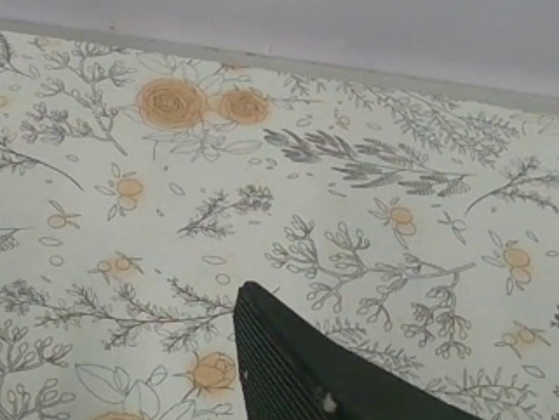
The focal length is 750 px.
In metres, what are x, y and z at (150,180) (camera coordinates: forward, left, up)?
(0.383, 0.067, 0.015)

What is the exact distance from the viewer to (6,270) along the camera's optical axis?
1.094ft

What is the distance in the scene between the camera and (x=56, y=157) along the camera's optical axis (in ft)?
1.244

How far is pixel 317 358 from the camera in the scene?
108 mm

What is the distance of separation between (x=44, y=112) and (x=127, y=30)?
8.7 cm

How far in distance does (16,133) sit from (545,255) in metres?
0.276

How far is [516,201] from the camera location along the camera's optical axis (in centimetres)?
42.3

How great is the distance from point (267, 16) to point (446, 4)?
0.099 m

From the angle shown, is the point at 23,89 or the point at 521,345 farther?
the point at 23,89

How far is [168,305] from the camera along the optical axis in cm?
34.1

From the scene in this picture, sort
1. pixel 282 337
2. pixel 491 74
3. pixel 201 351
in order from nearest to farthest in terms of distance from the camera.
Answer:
pixel 282 337 < pixel 201 351 < pixel 491 74

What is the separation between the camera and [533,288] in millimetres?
390

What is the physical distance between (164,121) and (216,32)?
0.277 ft

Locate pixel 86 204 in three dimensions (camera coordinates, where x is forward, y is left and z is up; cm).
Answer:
(36.6, 9.7, 0.3)

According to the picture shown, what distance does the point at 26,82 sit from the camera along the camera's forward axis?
16.02 inches

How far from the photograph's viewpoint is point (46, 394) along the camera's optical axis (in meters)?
0.303

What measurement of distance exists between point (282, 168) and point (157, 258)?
0.295 ft

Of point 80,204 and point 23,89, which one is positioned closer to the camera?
point 80,204

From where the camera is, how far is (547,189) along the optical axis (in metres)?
0.433

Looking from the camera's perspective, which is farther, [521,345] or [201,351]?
[521,345]

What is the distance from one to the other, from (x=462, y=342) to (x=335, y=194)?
94mm

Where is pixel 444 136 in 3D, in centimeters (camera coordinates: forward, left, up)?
(44.2, -8.8, 4.1)

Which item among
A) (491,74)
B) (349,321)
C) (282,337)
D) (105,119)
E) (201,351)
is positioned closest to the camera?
(282,337)
